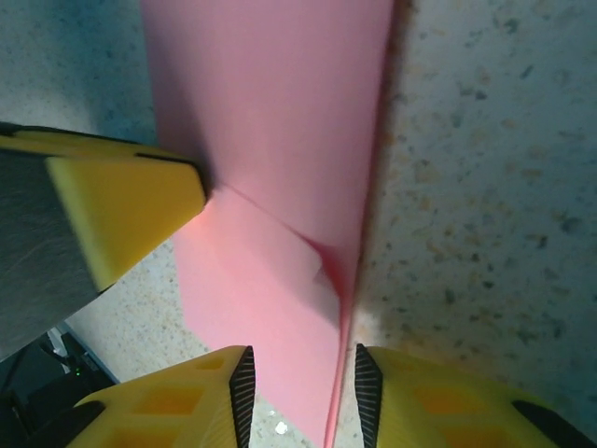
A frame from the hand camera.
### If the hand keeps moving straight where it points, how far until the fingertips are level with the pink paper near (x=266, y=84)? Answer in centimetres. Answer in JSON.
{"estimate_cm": 3.0}

